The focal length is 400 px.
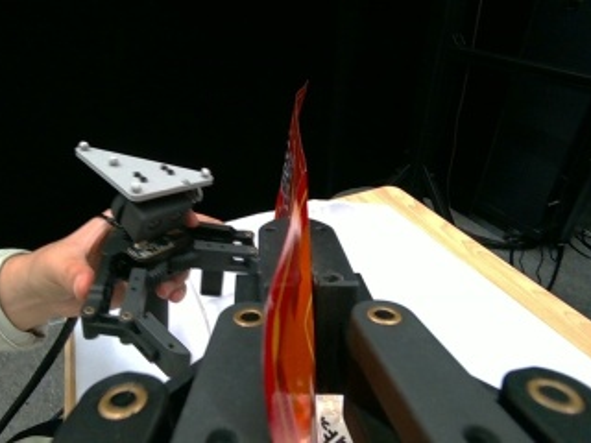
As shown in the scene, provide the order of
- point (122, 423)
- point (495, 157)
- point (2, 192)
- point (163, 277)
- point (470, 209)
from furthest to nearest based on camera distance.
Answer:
point (470, 209) → point (495, 157) → point (2, 192) → point (163, 277) → point (122, 423)

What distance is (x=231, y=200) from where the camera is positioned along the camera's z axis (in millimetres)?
1495

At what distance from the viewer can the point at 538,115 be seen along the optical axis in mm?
1492

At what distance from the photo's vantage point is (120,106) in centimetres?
113.3

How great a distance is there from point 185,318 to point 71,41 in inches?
35.85

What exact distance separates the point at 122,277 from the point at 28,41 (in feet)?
3.325

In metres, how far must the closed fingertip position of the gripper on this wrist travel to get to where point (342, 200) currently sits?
0.612

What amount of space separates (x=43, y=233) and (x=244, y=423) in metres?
1.430

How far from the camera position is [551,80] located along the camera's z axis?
112.3 centimetres

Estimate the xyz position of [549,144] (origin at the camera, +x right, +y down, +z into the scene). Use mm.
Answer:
(901, -274, 1510)

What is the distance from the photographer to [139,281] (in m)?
0.249

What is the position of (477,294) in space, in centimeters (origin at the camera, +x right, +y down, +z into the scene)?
(22.6, 9.1, 52.4)

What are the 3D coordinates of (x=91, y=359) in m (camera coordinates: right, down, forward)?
(-0.224, 0.151, 0.421)

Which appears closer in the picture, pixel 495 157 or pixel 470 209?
pixel 495 157

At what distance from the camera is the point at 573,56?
137.9 cm

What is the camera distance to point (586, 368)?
43.7cm

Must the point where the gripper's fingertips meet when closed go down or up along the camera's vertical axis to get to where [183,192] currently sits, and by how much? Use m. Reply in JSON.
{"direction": "up", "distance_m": 0.026}

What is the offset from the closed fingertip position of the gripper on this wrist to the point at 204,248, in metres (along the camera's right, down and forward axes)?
(-0.066, 0.013, 0.178)

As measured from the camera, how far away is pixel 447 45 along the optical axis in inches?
54.00

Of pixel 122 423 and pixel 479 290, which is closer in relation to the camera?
pixel 122 423

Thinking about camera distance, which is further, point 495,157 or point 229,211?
point 495,157

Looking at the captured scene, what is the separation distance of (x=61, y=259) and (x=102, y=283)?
5.8cm

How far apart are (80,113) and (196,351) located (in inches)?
37.06

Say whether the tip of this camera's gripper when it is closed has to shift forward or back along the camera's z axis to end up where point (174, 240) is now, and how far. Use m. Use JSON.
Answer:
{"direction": "forward", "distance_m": 0.165}

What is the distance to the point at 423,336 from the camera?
0.065m

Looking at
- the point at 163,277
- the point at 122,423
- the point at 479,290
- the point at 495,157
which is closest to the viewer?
the point at 122,423

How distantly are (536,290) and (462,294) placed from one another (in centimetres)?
11.5
